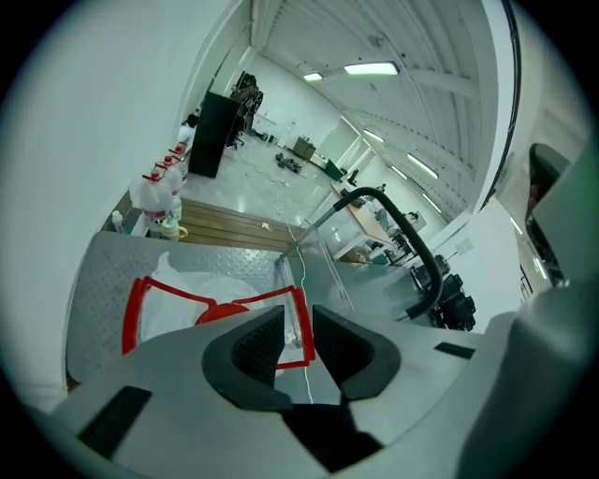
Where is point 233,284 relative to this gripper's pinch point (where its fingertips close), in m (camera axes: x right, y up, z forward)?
(-0.319, -0.165, 0.517)

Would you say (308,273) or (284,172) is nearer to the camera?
(308,273)

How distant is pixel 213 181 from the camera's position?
1.707 metres

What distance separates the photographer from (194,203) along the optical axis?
3.929 ft

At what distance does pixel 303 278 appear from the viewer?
3.745 feet

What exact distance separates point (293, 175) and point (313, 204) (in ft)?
4.038

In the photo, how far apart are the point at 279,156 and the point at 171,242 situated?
4056 mm

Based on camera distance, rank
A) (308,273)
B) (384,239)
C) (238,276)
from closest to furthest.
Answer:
(238,276)
(308,273)
(384,239)

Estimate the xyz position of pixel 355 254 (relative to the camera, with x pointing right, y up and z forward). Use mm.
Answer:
(895, -229, 2135)

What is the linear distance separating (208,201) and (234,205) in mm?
321

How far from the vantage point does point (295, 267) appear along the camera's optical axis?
46.46 inches

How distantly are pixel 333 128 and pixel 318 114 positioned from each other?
949mm

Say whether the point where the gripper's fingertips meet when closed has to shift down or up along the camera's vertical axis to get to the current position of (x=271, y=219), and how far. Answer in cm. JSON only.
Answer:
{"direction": "up", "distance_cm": 31.0}

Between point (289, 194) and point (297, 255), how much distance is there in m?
1.784

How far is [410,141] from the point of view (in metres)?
2.986

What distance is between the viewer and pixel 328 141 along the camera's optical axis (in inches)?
217.64

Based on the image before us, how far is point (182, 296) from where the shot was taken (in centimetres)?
46.0

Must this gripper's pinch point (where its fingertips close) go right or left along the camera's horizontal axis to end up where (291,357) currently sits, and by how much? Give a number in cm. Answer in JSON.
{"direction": "left", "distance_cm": 4.1}

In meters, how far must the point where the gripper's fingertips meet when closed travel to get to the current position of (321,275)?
0.489

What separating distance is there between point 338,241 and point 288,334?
2.242m

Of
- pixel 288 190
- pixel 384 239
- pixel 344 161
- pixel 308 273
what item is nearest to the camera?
pixel 308 273

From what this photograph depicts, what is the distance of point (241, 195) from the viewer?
6.130ft

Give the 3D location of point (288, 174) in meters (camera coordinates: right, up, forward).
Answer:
(-0.253, 1.696, 3.477)

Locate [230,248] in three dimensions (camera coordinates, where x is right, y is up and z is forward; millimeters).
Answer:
(-378, -49, 743)

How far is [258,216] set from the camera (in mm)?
1646

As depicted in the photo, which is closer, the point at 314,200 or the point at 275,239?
the point at 275,239

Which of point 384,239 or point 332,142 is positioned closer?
point 384,239
